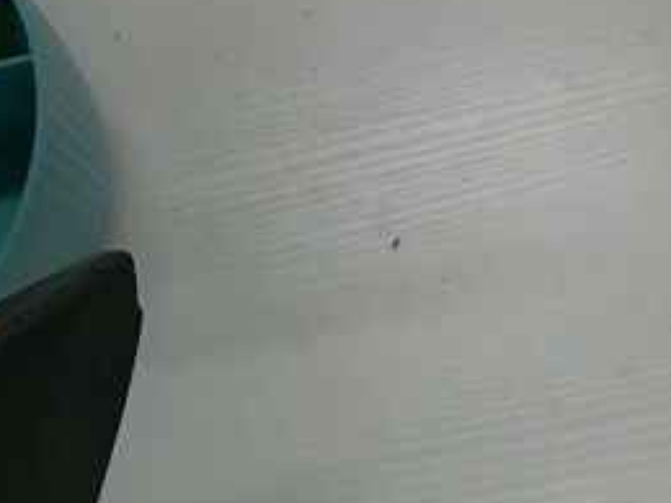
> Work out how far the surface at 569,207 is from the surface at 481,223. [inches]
1.2 in
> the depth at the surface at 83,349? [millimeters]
135 mm or so.
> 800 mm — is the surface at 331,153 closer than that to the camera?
yes
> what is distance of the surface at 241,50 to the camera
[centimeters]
35.7 cm, roughly.
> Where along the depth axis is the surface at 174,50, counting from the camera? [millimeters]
It's about 358 mm away.
